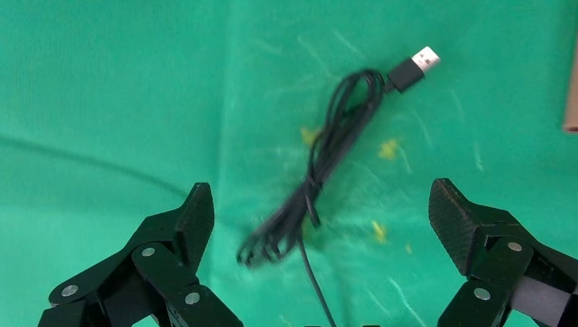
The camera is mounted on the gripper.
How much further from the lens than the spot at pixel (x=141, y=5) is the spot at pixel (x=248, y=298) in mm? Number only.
32
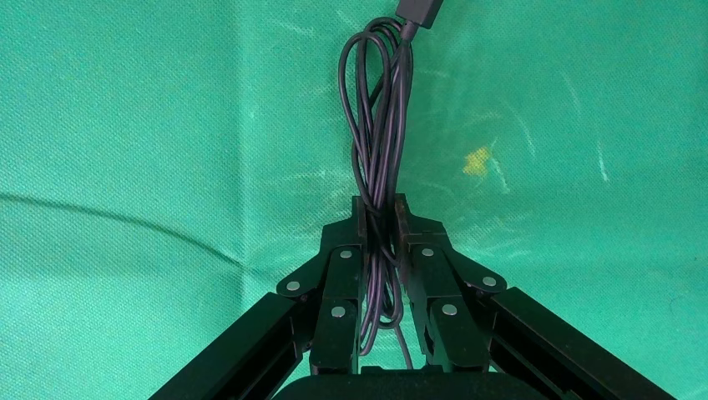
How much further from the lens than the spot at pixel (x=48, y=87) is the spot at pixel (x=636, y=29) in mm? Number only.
34
